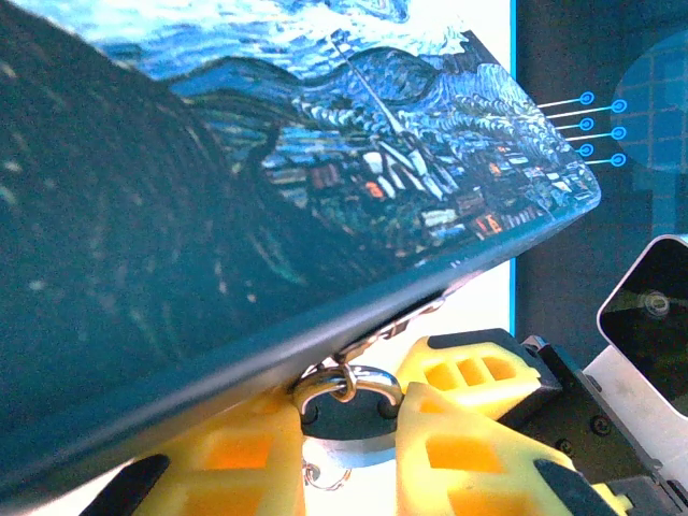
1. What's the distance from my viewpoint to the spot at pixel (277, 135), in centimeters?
6.1
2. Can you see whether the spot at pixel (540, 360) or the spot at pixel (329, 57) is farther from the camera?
spot at pixel (540, 360)
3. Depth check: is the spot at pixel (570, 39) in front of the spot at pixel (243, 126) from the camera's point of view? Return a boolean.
False
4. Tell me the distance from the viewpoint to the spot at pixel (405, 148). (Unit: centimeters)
7.6
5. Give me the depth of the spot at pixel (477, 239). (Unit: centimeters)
7.5
